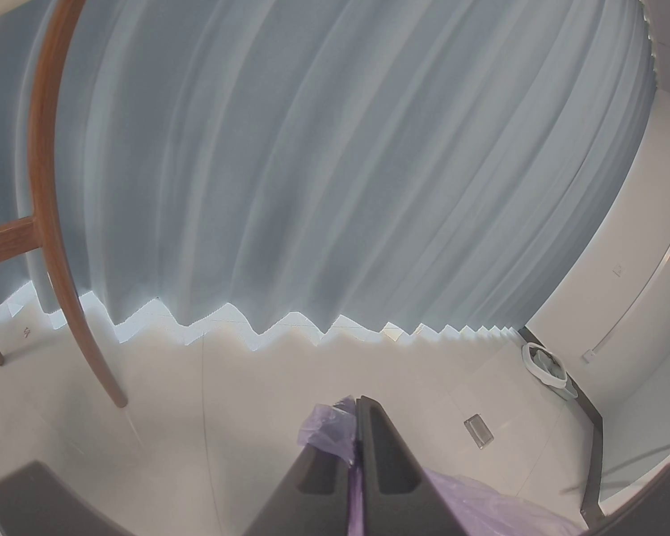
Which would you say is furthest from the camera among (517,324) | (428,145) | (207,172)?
(517,324)

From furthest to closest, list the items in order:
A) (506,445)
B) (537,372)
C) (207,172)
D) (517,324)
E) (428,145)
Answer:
(517,324) → (537,372) → (506,445) → (428,145) → (207,172)

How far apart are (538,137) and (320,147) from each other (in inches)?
28.05

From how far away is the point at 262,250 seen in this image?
47.8cm

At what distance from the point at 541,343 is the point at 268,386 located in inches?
79.60

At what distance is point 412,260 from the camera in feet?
2.232

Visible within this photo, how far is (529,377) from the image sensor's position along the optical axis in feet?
3.458

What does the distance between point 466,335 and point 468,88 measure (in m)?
1.148

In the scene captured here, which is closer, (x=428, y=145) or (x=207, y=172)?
(x=207, y=172)

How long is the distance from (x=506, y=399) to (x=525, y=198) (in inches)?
35.01

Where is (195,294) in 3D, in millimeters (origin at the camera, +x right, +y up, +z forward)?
(-333, -59, 507)

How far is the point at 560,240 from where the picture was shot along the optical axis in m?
0.894

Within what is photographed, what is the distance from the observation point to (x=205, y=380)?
0.478 m

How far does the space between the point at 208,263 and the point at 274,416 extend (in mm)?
386

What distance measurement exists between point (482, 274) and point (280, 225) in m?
0.818

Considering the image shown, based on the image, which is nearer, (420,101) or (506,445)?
(420,101)

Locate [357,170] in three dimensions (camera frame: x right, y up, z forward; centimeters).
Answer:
(4.7, 21.2, 48.5)

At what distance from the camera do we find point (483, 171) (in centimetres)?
51.9

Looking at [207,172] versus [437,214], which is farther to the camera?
[437,214]

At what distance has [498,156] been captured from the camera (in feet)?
1.636

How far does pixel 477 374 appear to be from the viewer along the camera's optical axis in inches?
34.50

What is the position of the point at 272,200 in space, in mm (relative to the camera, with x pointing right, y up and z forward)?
(-121, 132, 436)

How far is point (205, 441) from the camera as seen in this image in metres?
0.362
